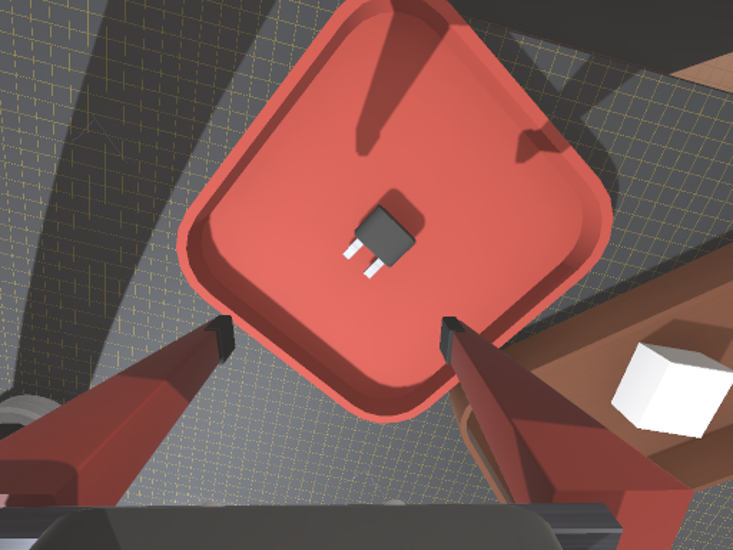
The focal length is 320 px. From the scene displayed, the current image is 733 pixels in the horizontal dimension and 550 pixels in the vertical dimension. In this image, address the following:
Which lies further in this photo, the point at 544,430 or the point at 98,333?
the point at 98,333

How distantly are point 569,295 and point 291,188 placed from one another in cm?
24.1

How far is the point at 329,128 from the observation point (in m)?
0.231

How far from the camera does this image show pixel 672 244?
25.4 centimetres

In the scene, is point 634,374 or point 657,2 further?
point 657,2

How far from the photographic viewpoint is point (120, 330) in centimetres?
28.3

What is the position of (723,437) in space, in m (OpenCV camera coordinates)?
(0.327, 0.149, 0.295)

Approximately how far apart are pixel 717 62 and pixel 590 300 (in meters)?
0.939

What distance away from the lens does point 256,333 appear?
0.834ft

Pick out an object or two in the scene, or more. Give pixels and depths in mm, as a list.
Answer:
- tray (417, 156): 235 mm
- block (672, 390): 252 mm
- plug (381, 239): 234 mm

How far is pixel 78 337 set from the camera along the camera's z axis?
0.286 metres

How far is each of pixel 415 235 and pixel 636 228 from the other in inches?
6.75

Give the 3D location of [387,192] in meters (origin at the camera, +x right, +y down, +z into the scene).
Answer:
(0.016, -0.062, 0.243)

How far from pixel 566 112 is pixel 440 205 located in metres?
0.107

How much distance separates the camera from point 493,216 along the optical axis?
9.71 inches

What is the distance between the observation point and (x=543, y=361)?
0.246m

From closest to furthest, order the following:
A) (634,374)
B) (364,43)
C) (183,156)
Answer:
(364,43) → (183,156) → (634,374)

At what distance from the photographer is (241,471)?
32.7 centimetres
